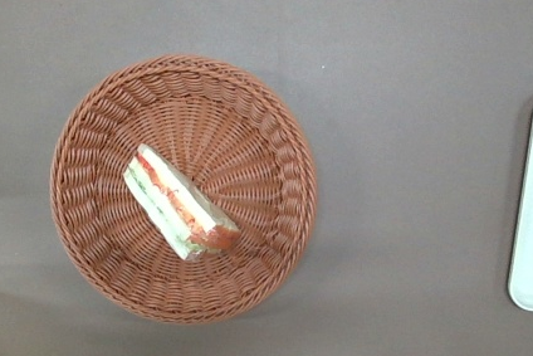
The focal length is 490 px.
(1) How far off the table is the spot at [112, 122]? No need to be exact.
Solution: Approx. 2 cm.
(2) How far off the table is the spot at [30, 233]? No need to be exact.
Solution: Approx. 0 cm.
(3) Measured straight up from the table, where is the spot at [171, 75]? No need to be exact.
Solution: Approx. 4 cm.
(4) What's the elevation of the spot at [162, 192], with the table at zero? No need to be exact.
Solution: Approx. 8 cm.
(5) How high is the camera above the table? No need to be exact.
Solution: Approx. 59 cm.
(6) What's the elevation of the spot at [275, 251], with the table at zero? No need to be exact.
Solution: Approx. 3 cm.
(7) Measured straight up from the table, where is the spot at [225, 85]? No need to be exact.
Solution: Approx. 4 cm.
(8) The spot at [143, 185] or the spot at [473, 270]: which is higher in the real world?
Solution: The spot at [143, 185].
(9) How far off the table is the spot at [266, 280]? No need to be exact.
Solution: Approx. 5 cm.
